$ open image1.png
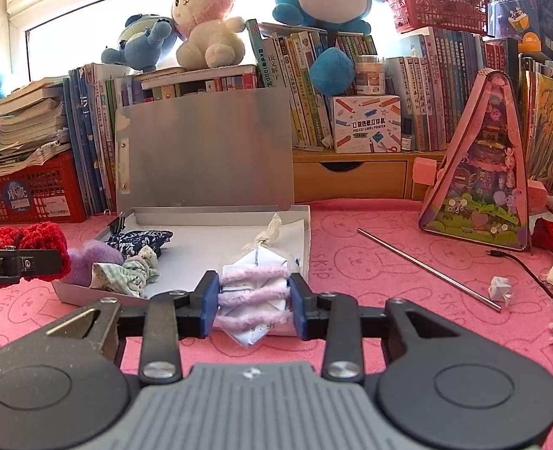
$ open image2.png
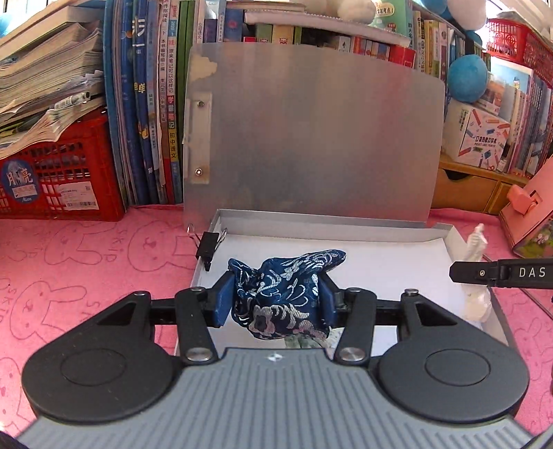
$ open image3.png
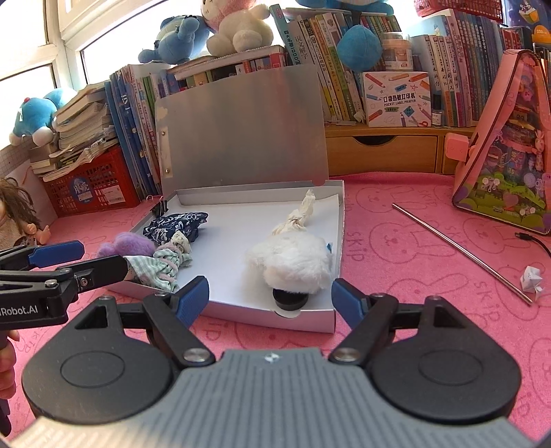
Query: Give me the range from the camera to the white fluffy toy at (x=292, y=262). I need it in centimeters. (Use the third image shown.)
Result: 21.2 centimeters
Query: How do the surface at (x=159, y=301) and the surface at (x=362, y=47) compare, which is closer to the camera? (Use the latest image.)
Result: The surface at (x=159, y=301)
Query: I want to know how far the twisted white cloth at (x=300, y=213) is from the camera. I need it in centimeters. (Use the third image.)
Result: 31.4 centimeters
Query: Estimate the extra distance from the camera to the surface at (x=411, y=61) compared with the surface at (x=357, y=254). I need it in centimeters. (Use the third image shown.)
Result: 4.5 centimeters
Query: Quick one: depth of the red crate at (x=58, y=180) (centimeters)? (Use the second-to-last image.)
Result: 24.7 centimeters
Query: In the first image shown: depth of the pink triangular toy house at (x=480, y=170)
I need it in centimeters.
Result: 36.7 centimeters
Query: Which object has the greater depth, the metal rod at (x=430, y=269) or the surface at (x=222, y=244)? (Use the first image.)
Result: The surface at (x=222, y=244)
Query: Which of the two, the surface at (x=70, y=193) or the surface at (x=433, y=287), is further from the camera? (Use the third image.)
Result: The surface at (x=70, y=193)
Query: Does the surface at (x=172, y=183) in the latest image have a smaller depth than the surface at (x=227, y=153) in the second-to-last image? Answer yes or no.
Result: No
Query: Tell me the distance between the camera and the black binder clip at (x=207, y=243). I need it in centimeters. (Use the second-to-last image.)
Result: 22.6 centimeters
